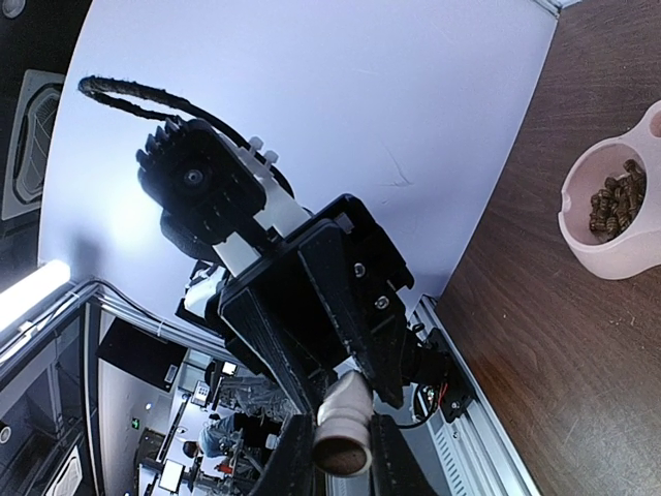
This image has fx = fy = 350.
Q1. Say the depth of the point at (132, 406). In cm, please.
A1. It's about 341.8 centimetres away.

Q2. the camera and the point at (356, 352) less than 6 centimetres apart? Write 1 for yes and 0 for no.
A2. 0

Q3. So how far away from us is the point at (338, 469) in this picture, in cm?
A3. I'd estimate 7.7 centimetres.

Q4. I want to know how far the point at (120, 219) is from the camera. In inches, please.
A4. About 26.1 inches from the camera.

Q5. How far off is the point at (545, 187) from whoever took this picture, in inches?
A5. I'd estimate 18.5 inches.

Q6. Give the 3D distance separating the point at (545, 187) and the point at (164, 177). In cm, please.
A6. About 52.5 centimetres apart.

